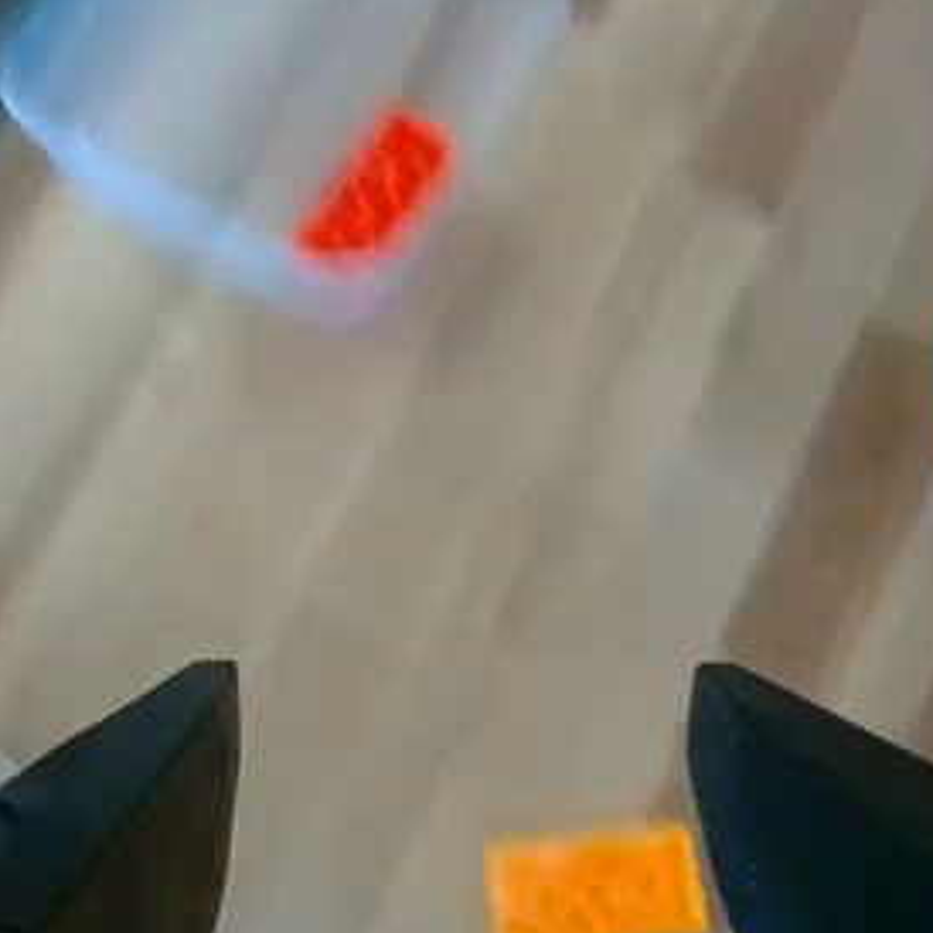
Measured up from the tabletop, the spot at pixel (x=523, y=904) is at 1.8 cm.
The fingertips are 25.8 cm off the tabletop.
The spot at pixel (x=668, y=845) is 1.8 cm above the tabletop.
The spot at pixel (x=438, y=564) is 0.0 cm above the tabletop.
